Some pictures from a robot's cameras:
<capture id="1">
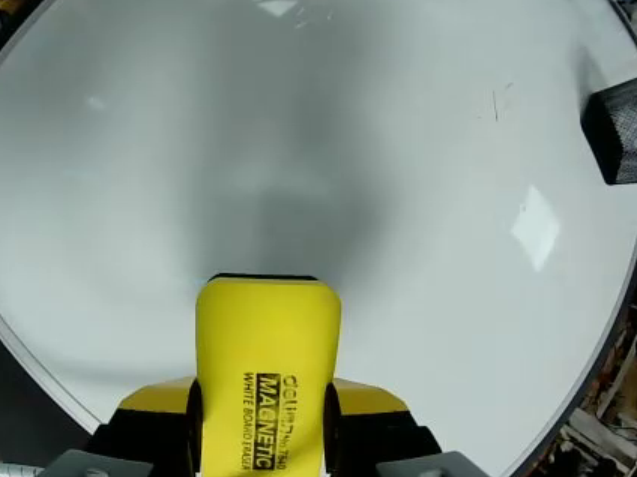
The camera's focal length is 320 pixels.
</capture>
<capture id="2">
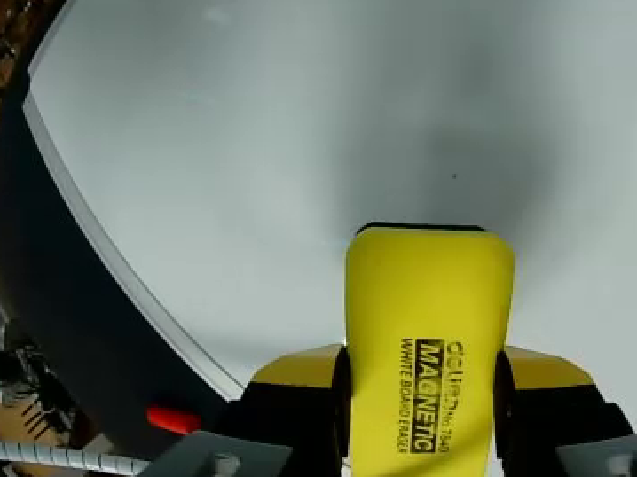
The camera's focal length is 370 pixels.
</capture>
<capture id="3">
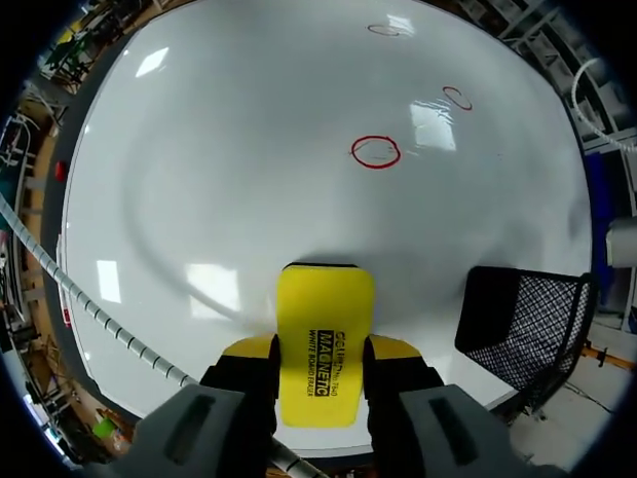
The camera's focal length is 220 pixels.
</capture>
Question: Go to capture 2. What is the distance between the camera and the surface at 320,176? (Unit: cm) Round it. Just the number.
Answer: 17

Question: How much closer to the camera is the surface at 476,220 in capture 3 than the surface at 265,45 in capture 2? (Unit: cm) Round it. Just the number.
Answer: 3

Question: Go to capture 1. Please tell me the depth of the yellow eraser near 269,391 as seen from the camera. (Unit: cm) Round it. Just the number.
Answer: 9

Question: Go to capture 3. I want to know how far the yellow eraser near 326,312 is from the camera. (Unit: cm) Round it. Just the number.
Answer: 9

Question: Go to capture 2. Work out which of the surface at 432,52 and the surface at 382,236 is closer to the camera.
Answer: surface at 382,236

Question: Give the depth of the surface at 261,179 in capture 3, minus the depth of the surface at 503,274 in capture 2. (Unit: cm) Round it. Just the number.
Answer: 4

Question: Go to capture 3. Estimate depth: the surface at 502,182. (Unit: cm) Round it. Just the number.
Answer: 14

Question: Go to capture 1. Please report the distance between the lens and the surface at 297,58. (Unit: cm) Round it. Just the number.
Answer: 16

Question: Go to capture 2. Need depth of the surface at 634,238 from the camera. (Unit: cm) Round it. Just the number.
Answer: 14

